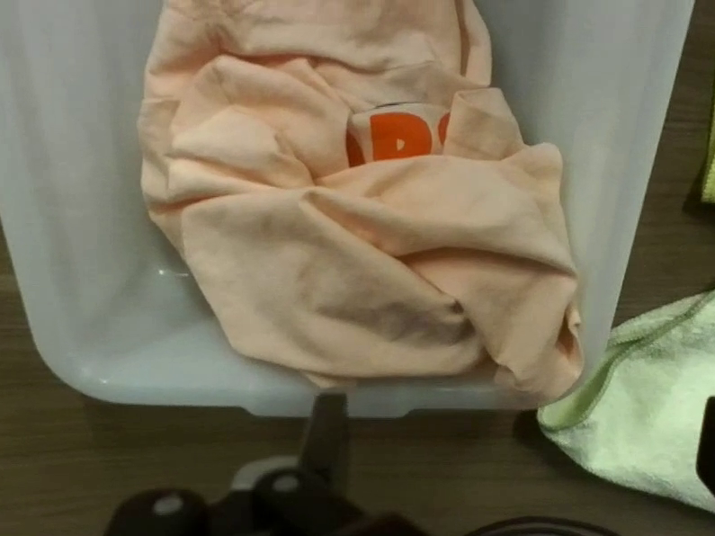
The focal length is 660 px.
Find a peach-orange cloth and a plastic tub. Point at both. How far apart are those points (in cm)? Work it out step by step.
Peach-orange cloth: pixel (365, 230), depth ≈ 28.8 cm
Plastic tub: pixel (53, 52), depth ≈ 28.5 cm
Gap in the image plane ≈ 15.5 cm
Depth gap = 28.8 - 28.5 = 0.3 cm
Distance = √(gap in the image plane² + depth gap²) = √(15.5² + 0.3²) = 15.5 cm
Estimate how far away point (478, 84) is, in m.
0.32
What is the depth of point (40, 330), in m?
0.30
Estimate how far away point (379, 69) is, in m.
0.32
